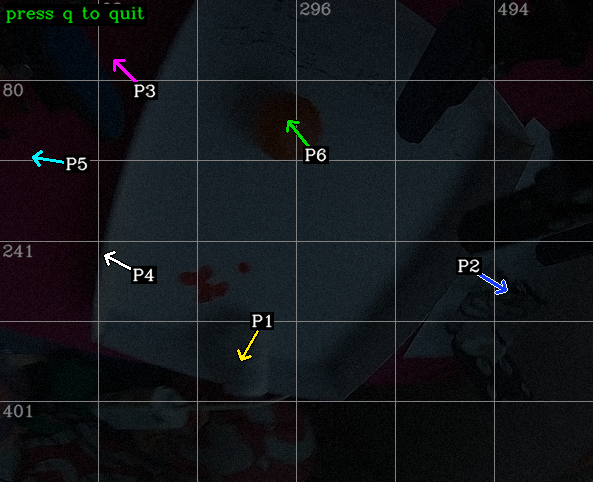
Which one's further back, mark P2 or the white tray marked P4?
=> mark P2
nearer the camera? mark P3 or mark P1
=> mark P3
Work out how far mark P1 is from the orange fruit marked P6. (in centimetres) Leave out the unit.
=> 18.7
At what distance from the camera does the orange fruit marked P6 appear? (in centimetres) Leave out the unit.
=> 17.7
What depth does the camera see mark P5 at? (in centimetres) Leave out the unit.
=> 17.4
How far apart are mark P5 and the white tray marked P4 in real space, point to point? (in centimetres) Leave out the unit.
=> 9.8
